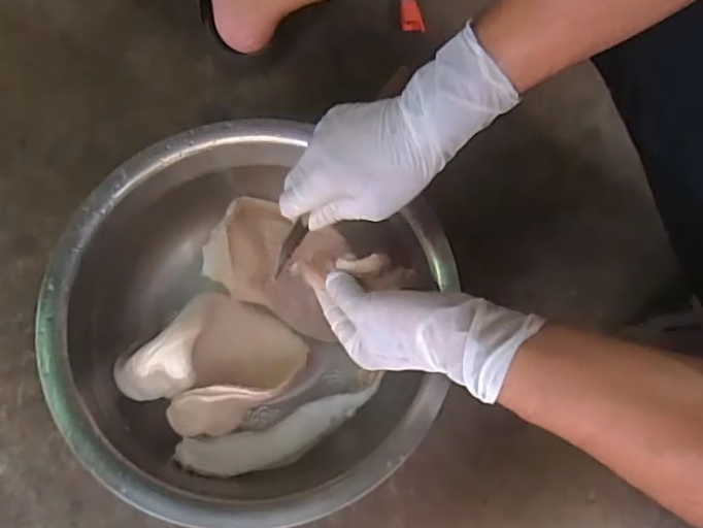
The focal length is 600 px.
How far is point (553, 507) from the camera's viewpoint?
0.536m

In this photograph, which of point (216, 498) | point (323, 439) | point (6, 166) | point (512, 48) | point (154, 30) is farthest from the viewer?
point (154, 30)

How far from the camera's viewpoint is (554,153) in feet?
2.181

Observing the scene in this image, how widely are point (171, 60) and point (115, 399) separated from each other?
0.400m

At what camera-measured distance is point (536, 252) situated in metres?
0.617

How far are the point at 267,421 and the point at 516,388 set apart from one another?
26.7cm

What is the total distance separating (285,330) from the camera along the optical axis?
557mm

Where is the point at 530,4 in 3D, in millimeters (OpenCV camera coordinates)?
(105, -152, 349)

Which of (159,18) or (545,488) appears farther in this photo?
(159,18)

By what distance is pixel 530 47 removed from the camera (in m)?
0.358

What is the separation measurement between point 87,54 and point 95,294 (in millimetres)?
331

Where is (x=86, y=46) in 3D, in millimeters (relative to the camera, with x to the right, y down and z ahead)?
(-315, -257, 706)

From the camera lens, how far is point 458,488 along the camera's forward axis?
1.783 feet

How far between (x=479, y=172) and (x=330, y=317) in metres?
0.269

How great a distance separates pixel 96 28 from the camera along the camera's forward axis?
716mm

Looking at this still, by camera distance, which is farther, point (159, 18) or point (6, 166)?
point (159, 18)

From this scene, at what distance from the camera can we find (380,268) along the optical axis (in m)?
0.458

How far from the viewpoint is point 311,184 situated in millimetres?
418

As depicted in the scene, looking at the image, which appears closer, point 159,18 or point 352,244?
point 352,244

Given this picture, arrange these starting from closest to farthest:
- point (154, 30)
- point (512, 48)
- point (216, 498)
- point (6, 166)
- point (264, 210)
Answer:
point (512, 48), point (216, 498), point (264, 210), point (6, 166), point (154, 30)

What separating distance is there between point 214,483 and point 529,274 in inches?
14.15

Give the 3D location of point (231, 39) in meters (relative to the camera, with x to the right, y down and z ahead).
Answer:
(-0.131, -0.245, 0.650)

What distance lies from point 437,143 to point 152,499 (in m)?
0.329
